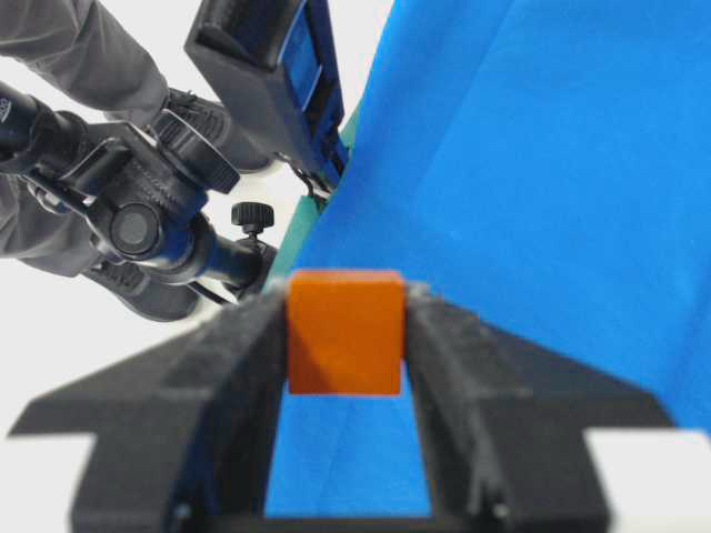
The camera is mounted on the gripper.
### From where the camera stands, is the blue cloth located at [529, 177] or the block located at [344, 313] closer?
Of the blue cloth located at [529, 177] and the block located at [344, 313], the camera is closer to the block.

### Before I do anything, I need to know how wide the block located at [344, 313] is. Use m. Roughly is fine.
The physical width of the block located at [344, 313] comes out to 0.02m.

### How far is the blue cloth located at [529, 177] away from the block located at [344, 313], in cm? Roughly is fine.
The blue cloth located at [529, 177] and the block located at [344, 313] sit about 32cm from each other.

